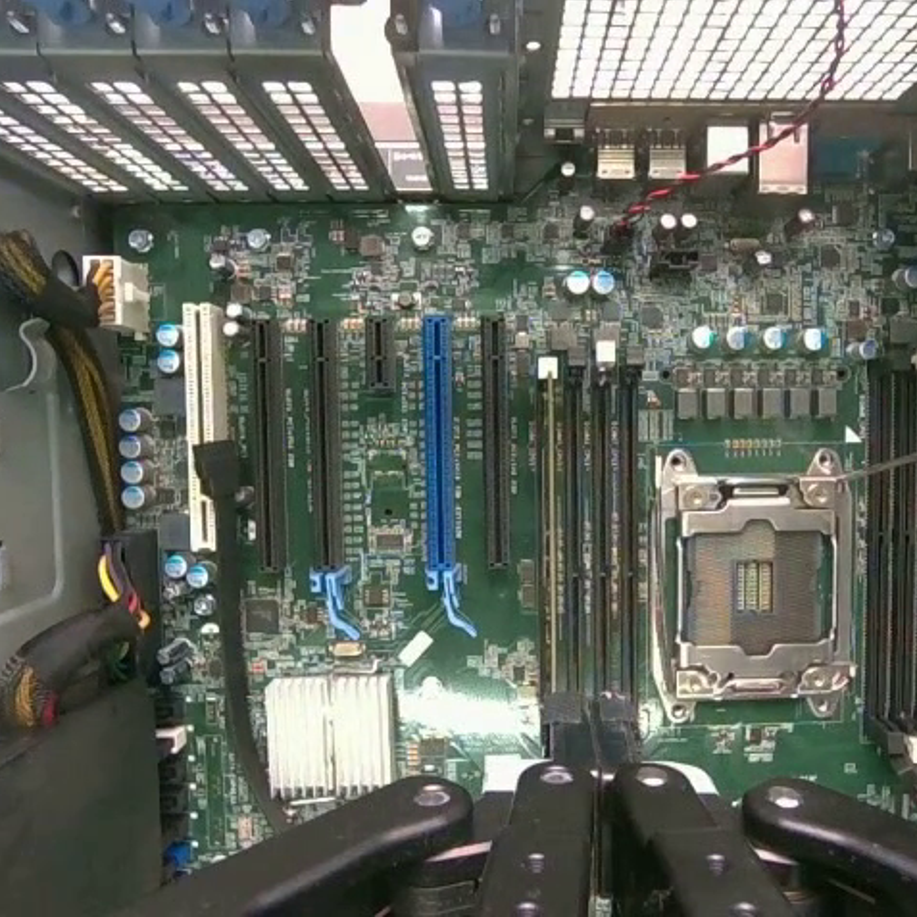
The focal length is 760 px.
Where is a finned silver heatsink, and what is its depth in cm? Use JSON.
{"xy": [333, 735], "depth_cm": 27.4}
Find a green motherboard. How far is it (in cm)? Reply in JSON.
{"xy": [391, 458], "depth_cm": 27.9}
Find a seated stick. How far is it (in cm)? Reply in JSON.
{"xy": [550, 535], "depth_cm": 28.1}
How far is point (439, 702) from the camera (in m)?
0.28
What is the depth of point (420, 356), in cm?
27.7
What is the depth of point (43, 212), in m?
0.24
